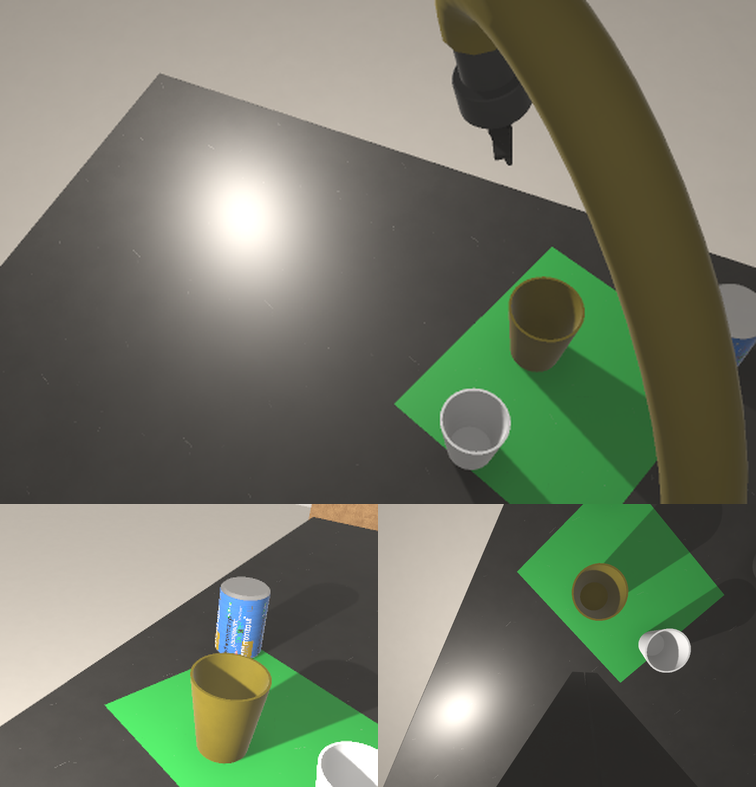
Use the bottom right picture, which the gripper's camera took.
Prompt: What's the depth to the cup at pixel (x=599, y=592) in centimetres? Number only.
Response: 43.3

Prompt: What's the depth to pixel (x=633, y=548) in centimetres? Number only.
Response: 42.1

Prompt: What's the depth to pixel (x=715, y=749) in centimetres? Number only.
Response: 48.6

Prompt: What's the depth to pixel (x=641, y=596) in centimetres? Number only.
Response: 43.6

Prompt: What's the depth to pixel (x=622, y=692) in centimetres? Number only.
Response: 47.0

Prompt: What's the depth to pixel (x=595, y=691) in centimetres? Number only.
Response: 10.0

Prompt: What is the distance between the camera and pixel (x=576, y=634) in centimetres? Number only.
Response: 45.2

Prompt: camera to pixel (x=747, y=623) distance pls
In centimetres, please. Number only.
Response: 43.8

